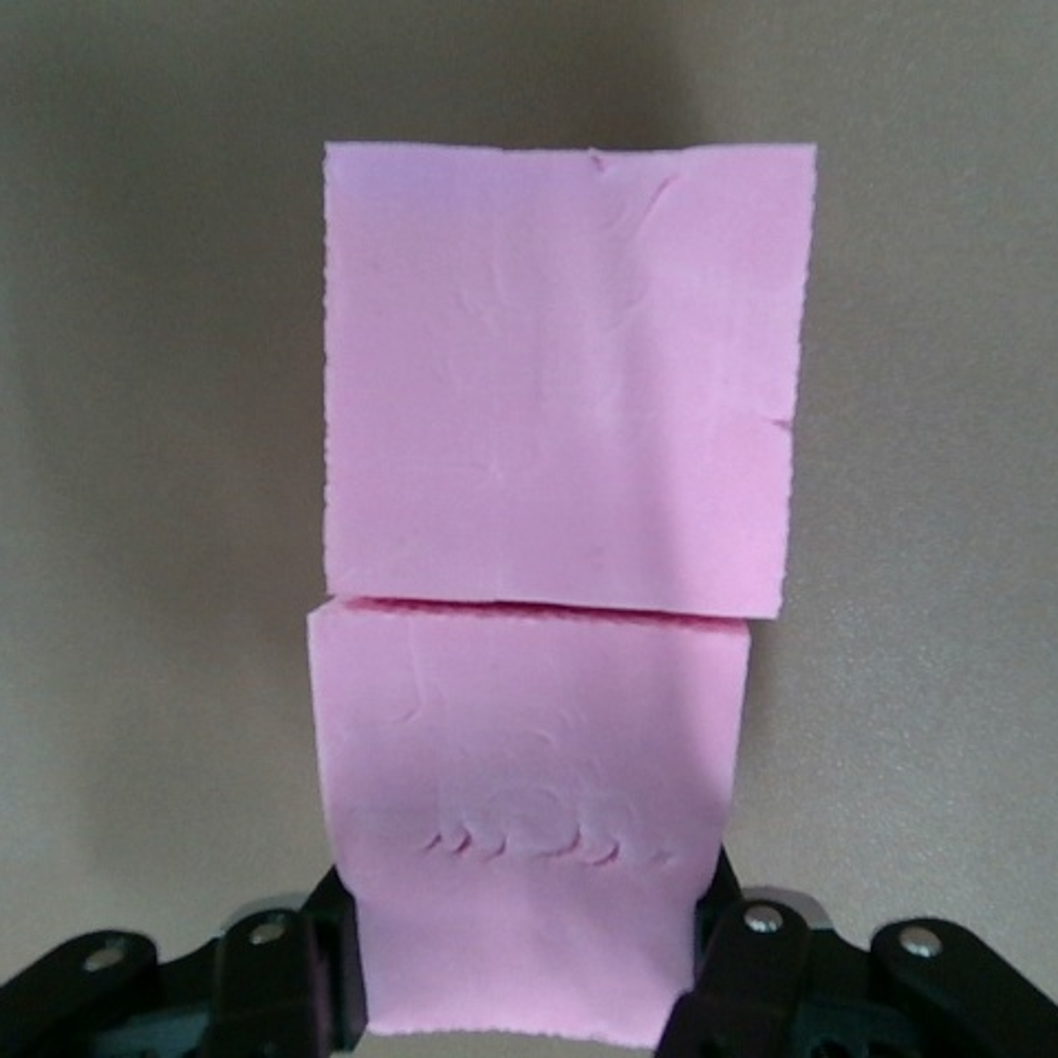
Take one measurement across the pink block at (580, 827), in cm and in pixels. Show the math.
True size: about 5.5 cm
Edge pixels: (325, 816), (721, 834)
Apparent size = sqrt((721 - 325)^2 + (834 - 816)^2) = 396 px
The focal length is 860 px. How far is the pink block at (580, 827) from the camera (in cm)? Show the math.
Depth = focal length * true size / apparent size = 860 * 5.5 / 396 = 11.9 cm
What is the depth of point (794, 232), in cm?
10.4
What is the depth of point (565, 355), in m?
0.107
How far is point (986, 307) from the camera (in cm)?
15.9
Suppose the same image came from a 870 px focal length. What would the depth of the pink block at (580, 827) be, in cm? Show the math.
Depth = focal length * true size / apparent size = 870 * 5.5 / 396 = 12.1 cm
